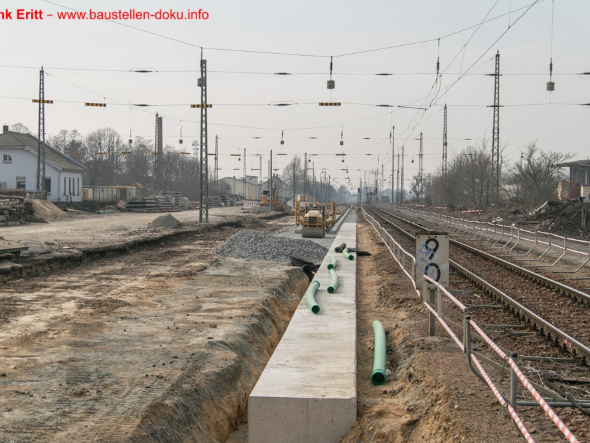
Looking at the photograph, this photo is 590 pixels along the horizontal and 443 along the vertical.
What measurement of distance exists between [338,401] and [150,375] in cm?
253

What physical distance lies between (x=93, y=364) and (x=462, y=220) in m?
34.2

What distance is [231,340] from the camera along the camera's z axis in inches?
404

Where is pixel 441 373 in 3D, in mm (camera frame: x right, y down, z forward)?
(1877, 1947, 7901)

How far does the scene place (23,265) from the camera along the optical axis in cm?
1743

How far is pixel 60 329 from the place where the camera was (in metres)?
10.4

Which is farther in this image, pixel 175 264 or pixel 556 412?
pixel 175 264

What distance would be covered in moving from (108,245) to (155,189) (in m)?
38.5

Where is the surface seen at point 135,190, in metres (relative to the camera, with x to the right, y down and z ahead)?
(-19.03, -3.71, 72.58)

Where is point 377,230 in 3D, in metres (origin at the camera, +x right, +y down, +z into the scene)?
(4.70, 0.49, 34.93)

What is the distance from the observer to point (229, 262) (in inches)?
859

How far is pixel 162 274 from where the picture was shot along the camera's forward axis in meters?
18.4

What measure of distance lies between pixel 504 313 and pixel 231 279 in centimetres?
808

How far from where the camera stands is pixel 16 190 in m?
43.9

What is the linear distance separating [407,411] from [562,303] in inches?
305

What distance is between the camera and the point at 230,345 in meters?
10.0

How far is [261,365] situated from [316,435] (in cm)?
343

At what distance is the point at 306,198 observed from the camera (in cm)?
5454

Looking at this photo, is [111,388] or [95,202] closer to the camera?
[111,388]

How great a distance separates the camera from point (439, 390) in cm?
721

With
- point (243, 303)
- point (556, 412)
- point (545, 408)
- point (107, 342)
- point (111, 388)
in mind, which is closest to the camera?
point (545, 408)

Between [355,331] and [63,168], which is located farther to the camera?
[63,168]

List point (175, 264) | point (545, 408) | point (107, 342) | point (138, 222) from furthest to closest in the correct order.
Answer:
point (138, 222) → point (175, 264) → point (107, 342) → point (545, 408)
